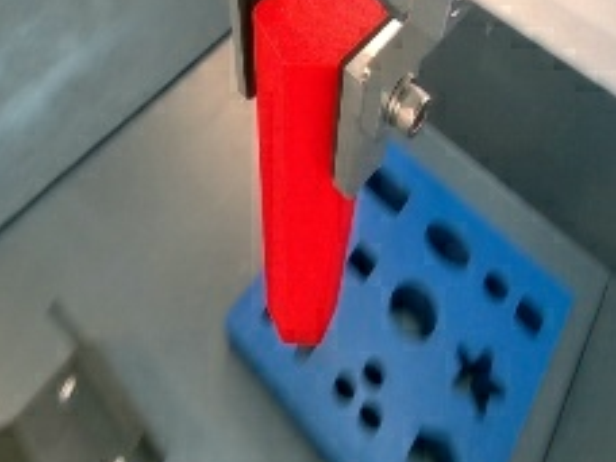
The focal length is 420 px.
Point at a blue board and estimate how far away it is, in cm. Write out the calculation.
Position in the image: (420, 390)
Edges: (322, 455), (522, 255)
Span in pixels = √((522 - 322)² + (455 - 255)²) = 283 px
True span ≈ 23.8 cm
Depth = focal length × true span / span in pixels = 420 × 23.8 / 283 = 35.3 cm
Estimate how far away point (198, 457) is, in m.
0.37
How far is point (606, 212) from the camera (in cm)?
42.6
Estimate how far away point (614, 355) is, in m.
0.39
